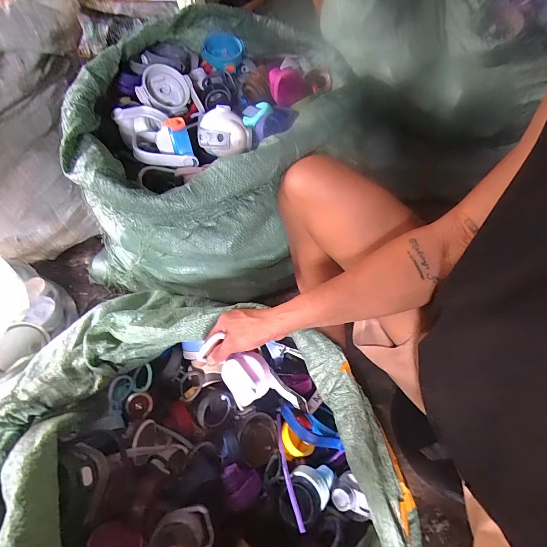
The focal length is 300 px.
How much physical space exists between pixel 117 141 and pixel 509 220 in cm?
64.0

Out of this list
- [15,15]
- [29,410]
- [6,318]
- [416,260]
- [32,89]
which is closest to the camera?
[416,260]

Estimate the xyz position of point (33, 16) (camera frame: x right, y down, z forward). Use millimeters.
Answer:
(-471, -504, 595)

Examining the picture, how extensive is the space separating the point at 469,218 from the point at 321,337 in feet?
0.88

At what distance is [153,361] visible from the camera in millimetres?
549

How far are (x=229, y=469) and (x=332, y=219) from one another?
422mm

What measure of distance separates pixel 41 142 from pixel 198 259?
0.51 meters

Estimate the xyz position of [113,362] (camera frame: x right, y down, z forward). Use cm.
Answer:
(-26.0, 14.4, 49.3)

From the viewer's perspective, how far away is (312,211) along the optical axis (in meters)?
0.44

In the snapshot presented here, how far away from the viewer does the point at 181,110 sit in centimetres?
63.7

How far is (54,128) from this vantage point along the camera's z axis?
72.0 cm

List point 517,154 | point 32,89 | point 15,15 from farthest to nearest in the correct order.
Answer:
point 32,89 → point 15,15 → point 517,154

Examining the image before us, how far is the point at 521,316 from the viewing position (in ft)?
0.88

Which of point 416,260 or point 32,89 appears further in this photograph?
point 32,89

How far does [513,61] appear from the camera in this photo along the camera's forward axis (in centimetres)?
65.4

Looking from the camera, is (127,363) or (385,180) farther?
(385,180)

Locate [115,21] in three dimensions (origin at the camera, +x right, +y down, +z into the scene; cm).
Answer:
(-50.2, -80.1, 96.6)

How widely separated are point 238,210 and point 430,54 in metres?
0.67

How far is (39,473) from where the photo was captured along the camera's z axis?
13.50 inches

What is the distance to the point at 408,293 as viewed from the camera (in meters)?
0.38

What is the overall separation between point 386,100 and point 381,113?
3.0 centimetres

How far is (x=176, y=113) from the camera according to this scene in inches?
25.13

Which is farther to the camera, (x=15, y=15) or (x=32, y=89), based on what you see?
(x=32, y=89)
